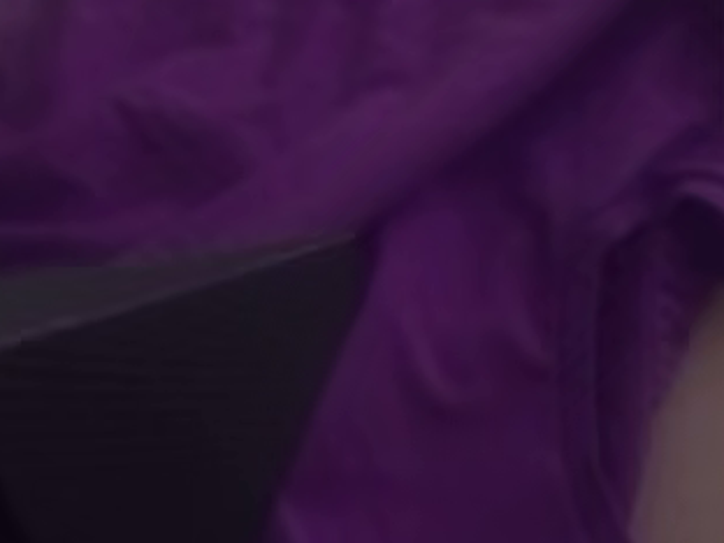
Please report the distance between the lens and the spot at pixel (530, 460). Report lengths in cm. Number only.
28.8
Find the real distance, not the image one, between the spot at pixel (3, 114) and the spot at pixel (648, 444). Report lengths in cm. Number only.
34.9
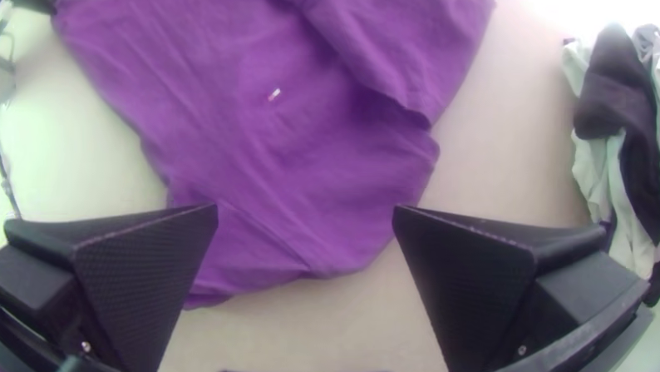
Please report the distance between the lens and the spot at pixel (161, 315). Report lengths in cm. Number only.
6.7
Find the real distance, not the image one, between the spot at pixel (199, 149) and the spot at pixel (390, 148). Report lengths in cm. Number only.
14.5
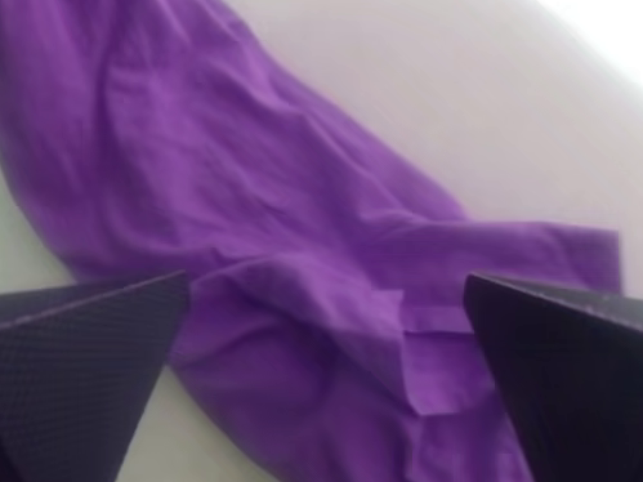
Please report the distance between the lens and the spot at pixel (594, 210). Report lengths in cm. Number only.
24.2
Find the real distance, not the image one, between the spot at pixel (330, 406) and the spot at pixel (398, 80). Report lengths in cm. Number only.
19.3
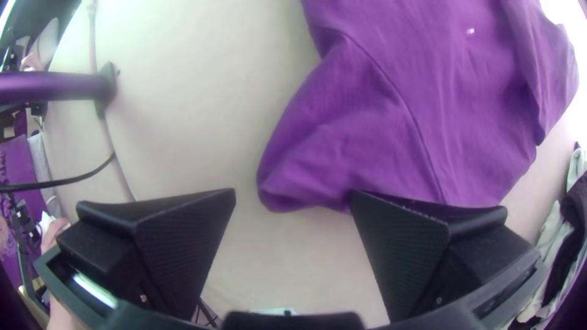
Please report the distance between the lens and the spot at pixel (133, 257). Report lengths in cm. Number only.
3.6
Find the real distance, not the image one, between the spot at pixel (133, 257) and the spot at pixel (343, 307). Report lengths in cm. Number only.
20.3
